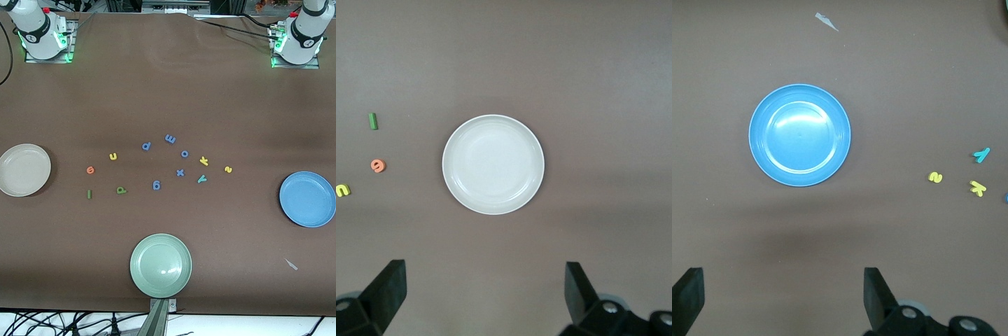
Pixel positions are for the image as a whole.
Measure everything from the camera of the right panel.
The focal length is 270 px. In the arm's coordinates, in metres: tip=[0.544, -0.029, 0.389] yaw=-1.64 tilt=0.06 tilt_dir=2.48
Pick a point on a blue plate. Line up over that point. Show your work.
Blue plate: pixel (799, 136)
Where the gripper would land: (802, 176)
Offset right in the image ≈ -0.004 m
Offset up in the image ≈ 0.079 m
Image right, in the arm's axes = (cos(yaw), sin(yaw)) = (cos(-1.64), sin(-1.64)) = (-0.069, -0.998)
Image up, in the arm's axes = (-sin(yaw), cos(yaw)) = (0.998, -0.069)
Move = offset right · image right + offset up · image up = -0.004 · (-0.069, -0.998) + 0.079 · (0.998, -0.069) = (0.079, -0.001) m
Target = tip + move = (0.544, -0.029) + (0.079, -0.001) = (0.623, -0.030) m
Length of the move = √(0.079² + (-0.001)²) = 0.079 m
Lined up already (within 0.02 m)? 0.079 ≥ 0.02, so no
